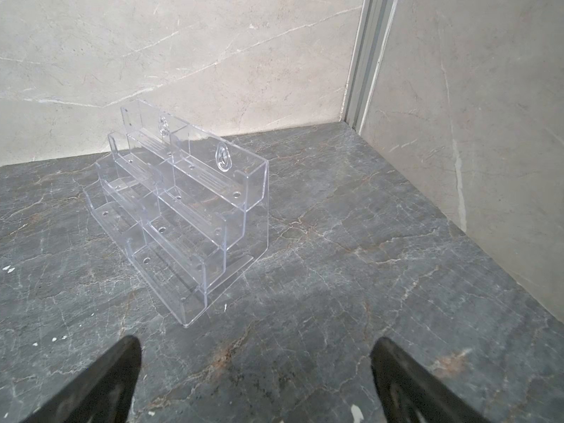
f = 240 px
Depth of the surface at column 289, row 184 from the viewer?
325 mm
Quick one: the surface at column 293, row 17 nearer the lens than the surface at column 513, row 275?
no
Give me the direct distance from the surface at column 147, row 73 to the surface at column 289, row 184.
276 mm
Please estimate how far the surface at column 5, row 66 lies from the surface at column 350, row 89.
538 mm
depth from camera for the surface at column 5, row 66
289 mm
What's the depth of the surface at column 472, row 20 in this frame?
292 mm
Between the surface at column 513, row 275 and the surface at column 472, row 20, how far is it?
267 mm
